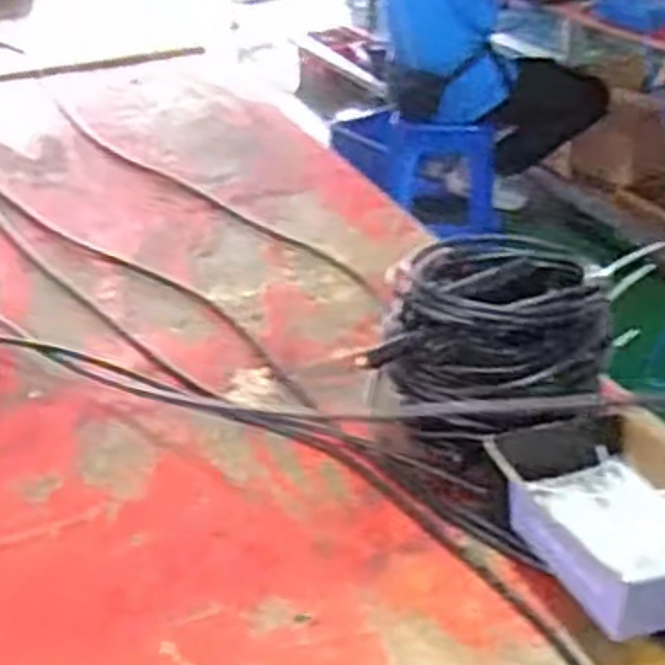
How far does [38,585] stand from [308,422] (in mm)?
342

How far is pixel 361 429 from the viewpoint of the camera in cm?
121.0

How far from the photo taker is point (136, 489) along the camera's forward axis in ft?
3.65

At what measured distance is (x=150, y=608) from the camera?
37.18 inches

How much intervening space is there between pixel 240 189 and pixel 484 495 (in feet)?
3.34

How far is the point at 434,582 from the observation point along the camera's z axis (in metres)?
0.96

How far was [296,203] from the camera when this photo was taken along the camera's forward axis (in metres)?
1.78

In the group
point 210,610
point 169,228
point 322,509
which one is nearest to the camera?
point 210,610

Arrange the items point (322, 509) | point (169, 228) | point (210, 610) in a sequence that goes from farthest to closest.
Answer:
point (169, 228) → point (322, 509) → point (210, 610)

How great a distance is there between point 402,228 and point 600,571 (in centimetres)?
89.9

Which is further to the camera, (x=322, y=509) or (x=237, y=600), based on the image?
(x=322, y=509)

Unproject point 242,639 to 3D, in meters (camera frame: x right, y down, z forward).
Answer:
(-0.080, 0.274, 0.908)

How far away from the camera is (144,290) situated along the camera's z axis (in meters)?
1.53

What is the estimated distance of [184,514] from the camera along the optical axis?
105.9cm

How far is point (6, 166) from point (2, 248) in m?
0.43

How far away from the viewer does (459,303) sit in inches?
42.58

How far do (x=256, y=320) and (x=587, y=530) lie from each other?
1.984 ft

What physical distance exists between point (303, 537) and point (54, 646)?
0.25 metres

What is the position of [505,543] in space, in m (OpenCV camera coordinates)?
(0.167, 0.203, 0.975)

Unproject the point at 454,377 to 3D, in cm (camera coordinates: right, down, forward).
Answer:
(12.4, 4.7, 104.3)

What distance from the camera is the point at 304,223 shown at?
1688 mm
